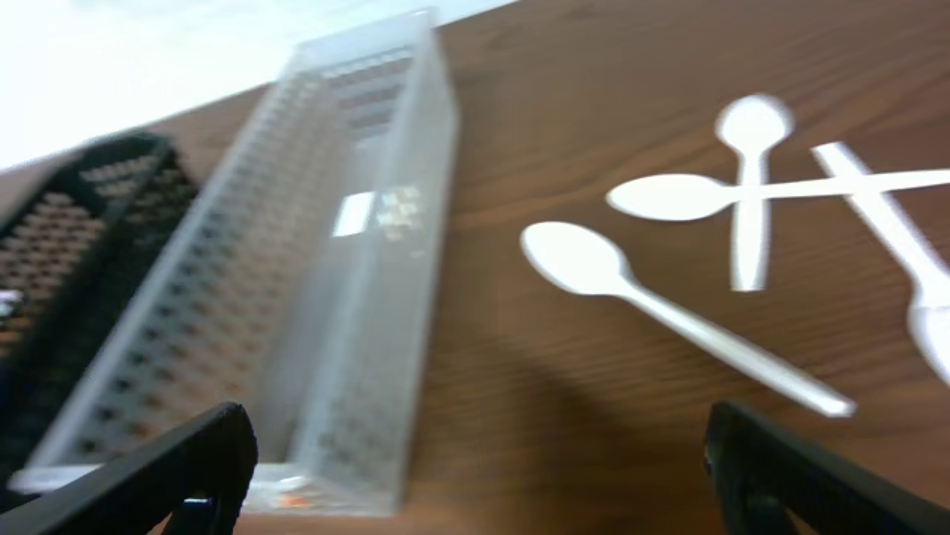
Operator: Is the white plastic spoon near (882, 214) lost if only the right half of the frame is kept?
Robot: no
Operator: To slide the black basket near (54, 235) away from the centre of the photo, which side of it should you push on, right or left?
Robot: right
